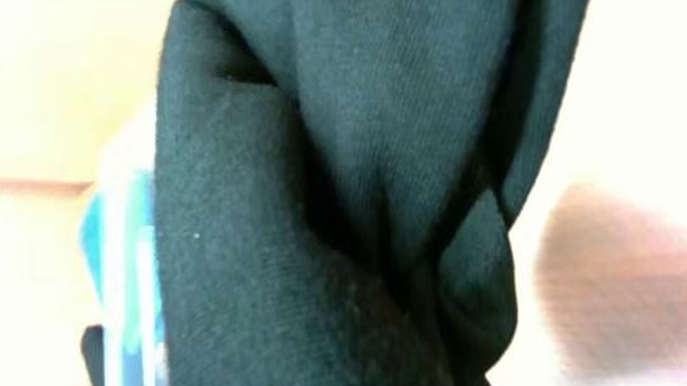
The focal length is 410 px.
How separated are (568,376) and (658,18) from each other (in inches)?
8.88

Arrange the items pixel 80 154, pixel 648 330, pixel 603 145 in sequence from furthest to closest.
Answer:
pixel 80 154 > pixel 603 145 > pixel 648 330

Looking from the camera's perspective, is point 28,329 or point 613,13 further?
point 28,329

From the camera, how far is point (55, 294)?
0.882 metres

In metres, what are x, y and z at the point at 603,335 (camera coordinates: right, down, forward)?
(0.158, 0.086, 0.251)

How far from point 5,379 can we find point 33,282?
0.626ft

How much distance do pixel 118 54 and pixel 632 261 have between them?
24.69 inches

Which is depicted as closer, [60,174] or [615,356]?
[615,356]

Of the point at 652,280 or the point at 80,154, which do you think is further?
the point at 80,154

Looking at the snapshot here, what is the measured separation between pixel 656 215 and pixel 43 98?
2.525 ft

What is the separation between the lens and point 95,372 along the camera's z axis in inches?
24.17

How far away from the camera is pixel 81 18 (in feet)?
1.591

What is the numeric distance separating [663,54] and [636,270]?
128 millimetres

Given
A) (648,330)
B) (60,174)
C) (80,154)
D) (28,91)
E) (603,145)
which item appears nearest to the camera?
(648,330)

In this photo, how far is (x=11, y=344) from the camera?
2.593 feet

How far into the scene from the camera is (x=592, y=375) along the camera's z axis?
0.830 feet

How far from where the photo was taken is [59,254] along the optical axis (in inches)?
36.20

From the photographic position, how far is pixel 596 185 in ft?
0.849

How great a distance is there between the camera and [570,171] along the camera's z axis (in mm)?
269

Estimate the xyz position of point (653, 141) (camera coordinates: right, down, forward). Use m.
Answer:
(0.182, -0.030, 0.241)

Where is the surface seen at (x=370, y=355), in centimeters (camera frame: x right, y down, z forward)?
(0.4, 2.3, 5.8)

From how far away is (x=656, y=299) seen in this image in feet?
0.774

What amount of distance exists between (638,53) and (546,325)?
180mm
